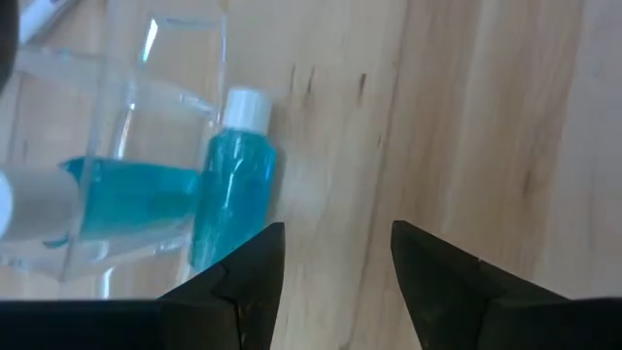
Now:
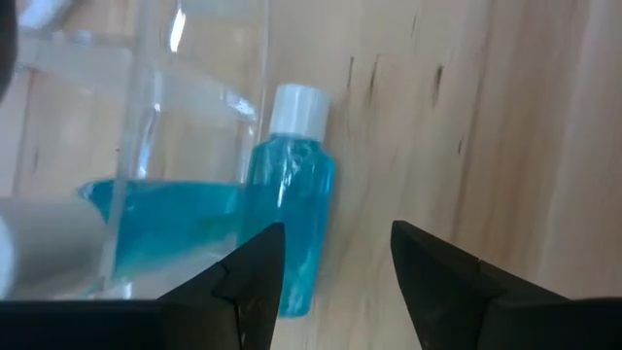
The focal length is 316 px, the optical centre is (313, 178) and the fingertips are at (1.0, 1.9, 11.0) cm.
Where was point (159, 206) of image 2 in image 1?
[124, 177]
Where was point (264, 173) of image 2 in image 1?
[218, 160]
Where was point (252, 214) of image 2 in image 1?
[207, 195]
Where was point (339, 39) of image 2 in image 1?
[283, 50]
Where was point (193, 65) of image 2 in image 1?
[161, 71]
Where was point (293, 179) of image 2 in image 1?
[240, 166]
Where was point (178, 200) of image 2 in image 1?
[140, 175]
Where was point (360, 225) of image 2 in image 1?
[298, 205]
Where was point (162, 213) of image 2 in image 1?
[126, 183]
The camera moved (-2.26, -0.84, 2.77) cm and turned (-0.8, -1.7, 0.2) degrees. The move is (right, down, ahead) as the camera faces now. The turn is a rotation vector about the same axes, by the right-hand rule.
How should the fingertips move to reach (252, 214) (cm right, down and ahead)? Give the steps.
In image 1: (207, 195)
Lens distortion: small
Corrected for the turn = (207, 195) rotated by (0.8, 1.7, -0.2) degrees = (217, 191)
Disparity in x = 217 − 252 = -35 px
Pixels from centre = 217 − 313 = -96 px
Depth = (focal length × move right − pixels from centre × move ahead) ÷ disparity = (316 × (-2.26) − (-96) × 2.77) ÷ (-35) = (-714.16 − (-265.92)) ÷ (-35) = -448.24 ÷ (-35) = 12.8 cm
Right of the camera = (x − centre x) × depth ÷ focal length = (252 − 313) × 12.8 ÷ 316 = -2.5 cm
Down from the camera = (y − centre y) × depth ÷ focal length = (214 − 178) × 12.8 ÷ 316 = 1.5 cm
Offset = (right, down, depth) − fingertips = (-2.5, 1.5, 12.8) − (1.0, 1.9, 11.0) = (-3.5, -0.4, 1.8) cm
Would the fingertips close on that exact spot? no
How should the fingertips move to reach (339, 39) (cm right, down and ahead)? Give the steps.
In image 1: (283, 50)
Lens distortion: small
Corrected for the turn = (283, 50) rotated by (0.8, 1.7, -0.2) degrees = (292, 45)
Disparity in x = 292 − 339 = -47 px
Pixels from centre = 292 − 313 = -21 px
Depth = (focal length × move right − pixels from centre × move ahead) ÷ disparity = (316 × (-2.26) − (-21) × 2.77) ÷ (-47) = (-714.16 − (-58.17)) ÷ (-47) = -655.99 ÷ (-47) = 14.0 cm
Right of the camera = (x − centre x) × depth ÷ focal length = (339 − 313) × 14.0 ÷ 316 = 1.2 cm
Down from the camera = (y − centre y) × depth ÷ focal length = (39 − 178) × 14.0 ÷ 316 = -6.2 cm
Offset = (right, down, depth) − fingertips = (1.2, -6.2, 14.0) − (1.0, 1.9, 11.0) = (0.2, -8.1, 3.0) cm
Would the fingertips close on that exact spot? no
